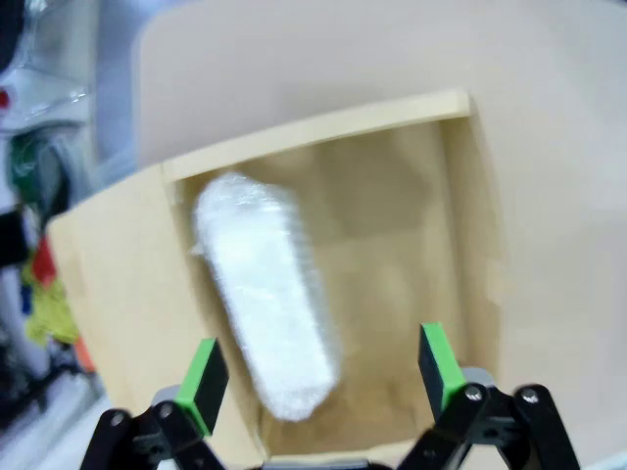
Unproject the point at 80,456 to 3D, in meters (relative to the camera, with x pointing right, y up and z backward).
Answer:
(-0.907, -0.831, -0.969)

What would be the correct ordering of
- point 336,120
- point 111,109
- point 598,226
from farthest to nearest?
1. point 111,109
2. point 598,226
3. point 336,120

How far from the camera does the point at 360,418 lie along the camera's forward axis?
10.94 inches

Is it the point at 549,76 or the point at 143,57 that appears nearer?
the point at 549,76

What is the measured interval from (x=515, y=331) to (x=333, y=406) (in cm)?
18.4

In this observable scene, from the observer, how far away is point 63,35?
3.783 feet

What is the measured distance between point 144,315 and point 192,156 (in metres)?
0.129

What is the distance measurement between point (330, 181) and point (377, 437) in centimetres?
20.4

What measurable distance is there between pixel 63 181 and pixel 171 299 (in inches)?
49.11

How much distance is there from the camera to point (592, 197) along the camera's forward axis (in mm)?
253

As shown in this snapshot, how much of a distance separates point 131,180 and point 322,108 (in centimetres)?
15.3

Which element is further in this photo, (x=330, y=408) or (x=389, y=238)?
(x=330, y=408)

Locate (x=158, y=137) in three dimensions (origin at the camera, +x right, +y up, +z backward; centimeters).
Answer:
(-14.1, 9.2, -28.6)

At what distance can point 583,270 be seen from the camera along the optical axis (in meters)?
0.268

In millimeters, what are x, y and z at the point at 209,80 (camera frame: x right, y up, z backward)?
(-91, 136, -272)

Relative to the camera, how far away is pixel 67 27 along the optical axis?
1.145m

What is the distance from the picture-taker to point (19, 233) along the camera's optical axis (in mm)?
945

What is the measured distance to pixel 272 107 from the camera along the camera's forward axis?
27.1cm

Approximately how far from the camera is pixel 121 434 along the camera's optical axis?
0.260ft

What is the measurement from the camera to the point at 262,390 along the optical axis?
0.236 meters

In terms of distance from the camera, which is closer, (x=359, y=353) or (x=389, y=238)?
(x=389, y=238)

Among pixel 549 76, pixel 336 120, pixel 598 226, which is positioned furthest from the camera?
pixel 598 226

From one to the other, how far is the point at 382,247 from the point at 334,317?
73 mm
